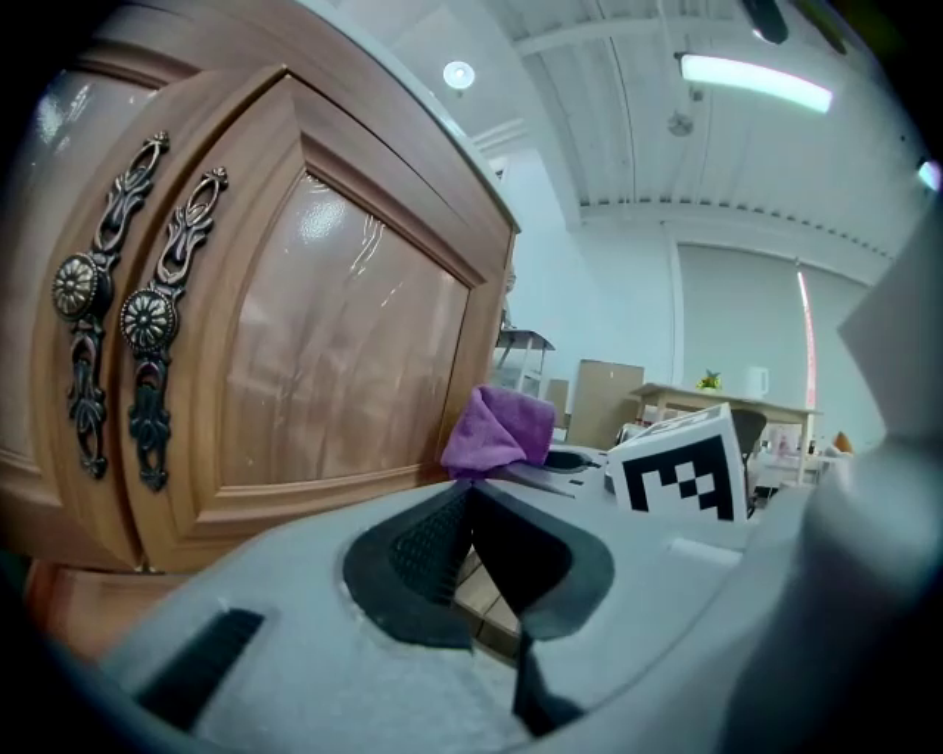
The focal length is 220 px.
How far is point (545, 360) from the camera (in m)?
2.275
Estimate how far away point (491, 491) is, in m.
0.094
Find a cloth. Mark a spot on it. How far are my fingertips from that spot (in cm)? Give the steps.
Where the fingertips would meet: pixel (487, 475), depth ≈ 11.0 cm
Cloth: pixel (503, 427), depth ≈ 19.0 cm
Ahead = object depth - fingertip depth = 19.0 - 11.0 = 8.0 cm
Right of the fingertips ≈ 1.9 cm
Down from the fingertips ≈ -0.5 cm
Straight-line distance = √(ahead² + right² + down²) = √(8.0² + 1.9² + (-0.5)²) = 8.2 cm
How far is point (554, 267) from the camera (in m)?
2.377
